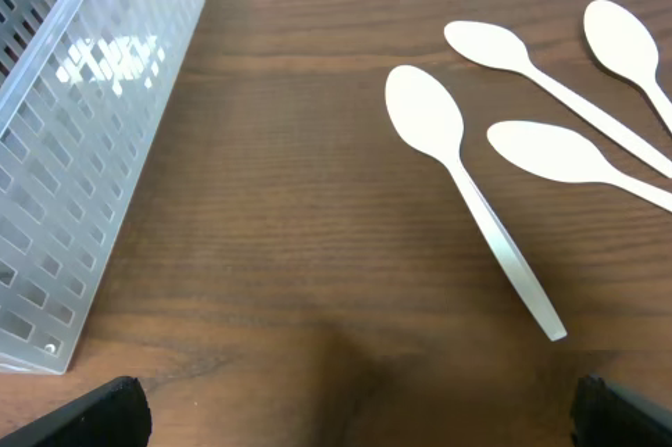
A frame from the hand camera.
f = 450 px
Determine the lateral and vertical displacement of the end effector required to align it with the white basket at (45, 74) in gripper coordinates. You'd move 4.8 inches to the left and 2.4 inches up.
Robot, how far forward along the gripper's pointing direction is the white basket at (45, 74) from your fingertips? About 4.6 inches along the axis.
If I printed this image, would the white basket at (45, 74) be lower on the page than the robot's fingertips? No.
